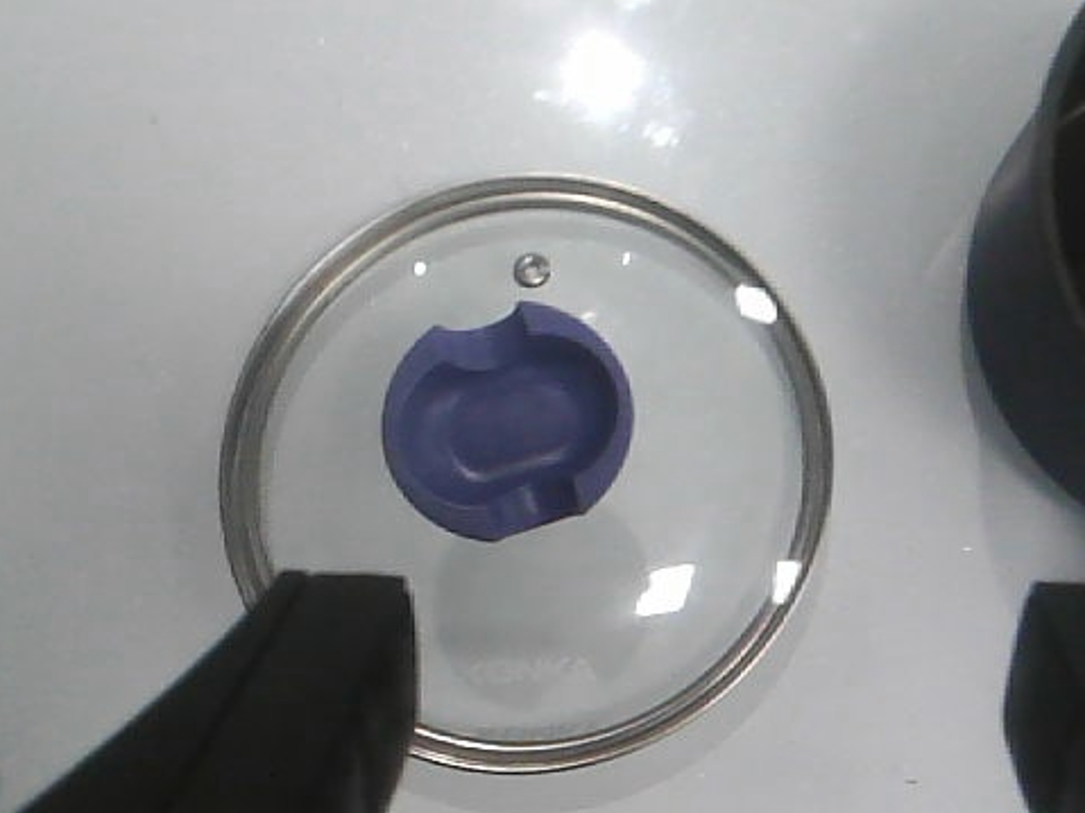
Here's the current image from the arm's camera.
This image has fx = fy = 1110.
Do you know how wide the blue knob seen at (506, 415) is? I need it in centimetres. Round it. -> Approximately 6cm.
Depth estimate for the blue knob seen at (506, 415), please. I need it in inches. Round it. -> Looks like 11in.
